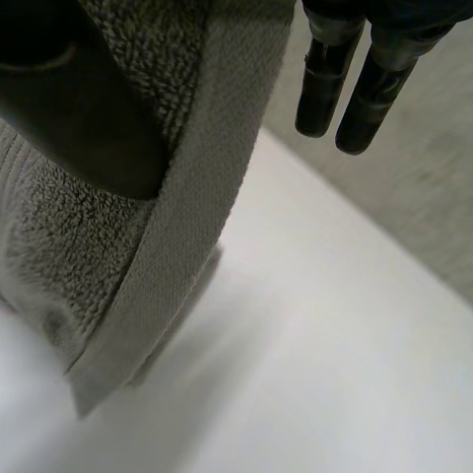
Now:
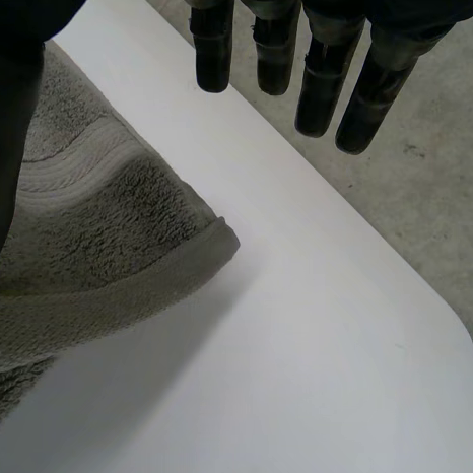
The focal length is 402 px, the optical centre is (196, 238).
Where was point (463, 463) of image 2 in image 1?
[458, 432]
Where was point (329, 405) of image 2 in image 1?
[338, 382]
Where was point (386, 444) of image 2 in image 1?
[384, 410]
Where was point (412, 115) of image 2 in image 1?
[425, 148]
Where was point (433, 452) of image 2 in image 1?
[429, 421]
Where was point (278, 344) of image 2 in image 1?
[301, 340]
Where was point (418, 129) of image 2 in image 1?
[432, 160]
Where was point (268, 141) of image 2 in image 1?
[301, 180]
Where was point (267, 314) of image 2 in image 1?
[293, 320]
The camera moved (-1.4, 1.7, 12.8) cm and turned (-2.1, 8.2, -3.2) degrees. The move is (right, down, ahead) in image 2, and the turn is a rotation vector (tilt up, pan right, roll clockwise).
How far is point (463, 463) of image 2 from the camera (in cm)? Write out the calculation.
In image 1: (458, 432)
Lens distortion: small
Corrected for the turn = (458, 432) rotated by (2.1, -8.2, 3.2) degrees = (370, 412)
Disparity in x = 370 - 463 = -93 px
Pixels from centre = 370 - 196 = 174 px
Depth = (focal length * move right - pixels from centre * move ahead) / disparity = (402 * (-1.4) - 174 * 12.8) / (-93) = (-562.8 - 2227.2) / (-93) = -2790 / (-93) = 30.0 cm
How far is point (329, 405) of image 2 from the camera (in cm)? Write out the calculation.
In image 1: (338, 382)
Lens distortion: small
Corrected for the turn = (338, 382) rotated by (2.1, -8.2, 3.2) degrees = (267, 366)
Disparity in x = 267 - 329 = -62 px
Pixels from centre = 267 - 196 = 71 px
Depth = (focal length * move right - pixels from centre * move ahead) / disparity = (402 * (-1.4) - 71 * 12.8) / (-62) = (-562.8 - 908.8) / (-62) = -1471.6 / (-62) = 23.7 cm
